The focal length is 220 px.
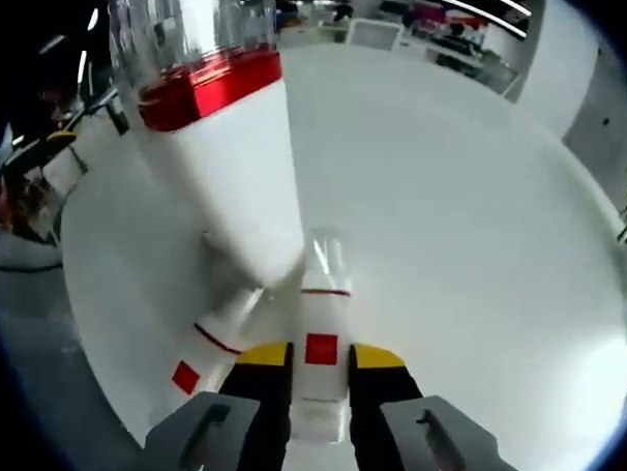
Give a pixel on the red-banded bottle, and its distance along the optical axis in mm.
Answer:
(232,160), 54 mm

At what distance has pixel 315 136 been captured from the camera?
0.232 meters

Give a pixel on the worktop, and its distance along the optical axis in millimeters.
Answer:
(475, 243), 152 millimeters

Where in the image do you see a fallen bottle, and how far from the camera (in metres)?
(320, 336), 0.097 metres

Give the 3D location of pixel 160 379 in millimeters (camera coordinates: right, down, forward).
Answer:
(-112, 101, 103)

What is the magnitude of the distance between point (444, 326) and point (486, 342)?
43 mm

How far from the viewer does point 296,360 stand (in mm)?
91

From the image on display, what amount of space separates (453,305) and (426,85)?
499 mm

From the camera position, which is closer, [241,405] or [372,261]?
[241,405]

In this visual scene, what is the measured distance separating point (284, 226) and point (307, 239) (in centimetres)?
6.3

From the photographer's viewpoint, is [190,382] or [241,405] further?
[190,382]

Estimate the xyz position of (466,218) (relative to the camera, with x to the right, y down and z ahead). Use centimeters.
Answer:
(13.9, -1.7, 16.6)

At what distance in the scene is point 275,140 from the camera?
62 millimetres

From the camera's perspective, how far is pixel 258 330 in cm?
11.5

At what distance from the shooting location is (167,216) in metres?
0.180

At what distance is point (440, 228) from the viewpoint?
161mm

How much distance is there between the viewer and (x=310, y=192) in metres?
0.185

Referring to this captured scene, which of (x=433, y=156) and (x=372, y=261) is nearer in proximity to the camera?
(x=372, y=261)

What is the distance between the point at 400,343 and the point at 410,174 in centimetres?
15.5

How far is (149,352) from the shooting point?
11.3cm
